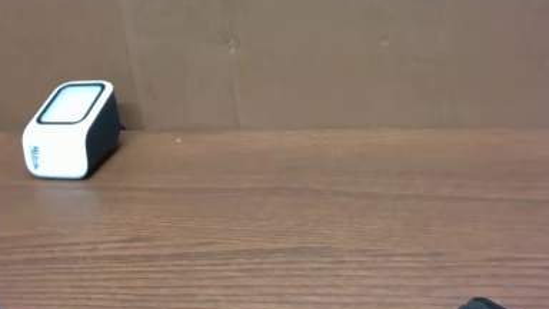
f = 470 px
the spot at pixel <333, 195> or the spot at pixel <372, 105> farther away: The spot at pixel <372, 105>
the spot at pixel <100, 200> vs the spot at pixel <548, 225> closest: The spot at pixel <548, 225>
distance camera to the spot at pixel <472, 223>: 42.8 centimetres
